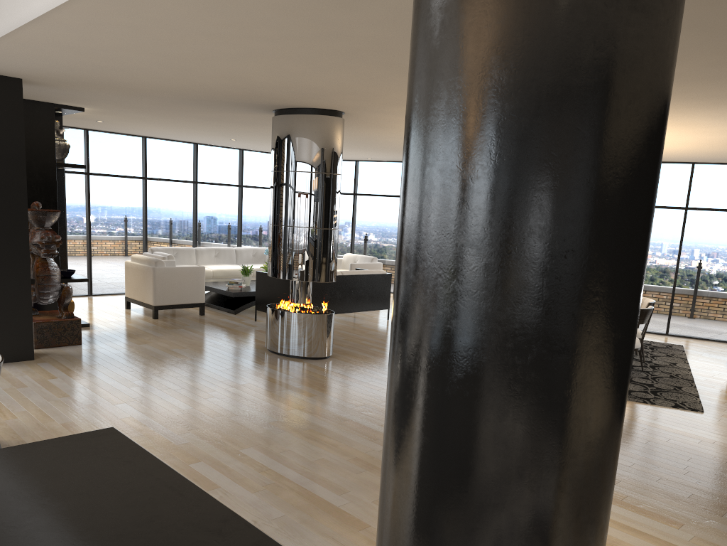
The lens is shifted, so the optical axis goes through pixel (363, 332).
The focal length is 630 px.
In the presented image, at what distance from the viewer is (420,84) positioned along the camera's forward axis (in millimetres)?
2062

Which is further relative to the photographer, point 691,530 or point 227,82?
point 227,82

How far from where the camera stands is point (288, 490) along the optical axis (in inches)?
152

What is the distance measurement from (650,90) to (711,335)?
366 inches

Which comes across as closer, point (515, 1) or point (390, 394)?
point (515, 1)

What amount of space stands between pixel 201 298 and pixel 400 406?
767 cm

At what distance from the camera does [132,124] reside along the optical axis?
9.12 meters

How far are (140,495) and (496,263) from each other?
1253 mm

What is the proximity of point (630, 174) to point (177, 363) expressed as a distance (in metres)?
5.51

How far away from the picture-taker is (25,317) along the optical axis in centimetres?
632

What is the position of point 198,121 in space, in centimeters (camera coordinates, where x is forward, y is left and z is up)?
(841, 221, 283)

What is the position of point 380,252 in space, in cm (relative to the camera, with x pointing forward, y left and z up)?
(1342, -37, 173)

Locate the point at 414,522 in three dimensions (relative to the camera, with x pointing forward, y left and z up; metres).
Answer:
(2.27, -0.18, -0.68)

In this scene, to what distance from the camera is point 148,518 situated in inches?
50.6

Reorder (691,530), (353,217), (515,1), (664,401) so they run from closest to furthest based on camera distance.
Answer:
(515,1) < (691,530) < (664,401) < (353,217)

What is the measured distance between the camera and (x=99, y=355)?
22.2 ft

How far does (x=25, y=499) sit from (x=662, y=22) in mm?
2179

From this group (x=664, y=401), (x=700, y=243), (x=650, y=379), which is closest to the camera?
(x=664, y=401)

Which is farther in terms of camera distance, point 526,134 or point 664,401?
point 664,401

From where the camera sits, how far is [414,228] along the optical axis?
7.00ft

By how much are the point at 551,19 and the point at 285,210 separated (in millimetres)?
5300

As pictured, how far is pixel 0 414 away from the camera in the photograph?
4840mm

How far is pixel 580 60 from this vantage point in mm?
1875
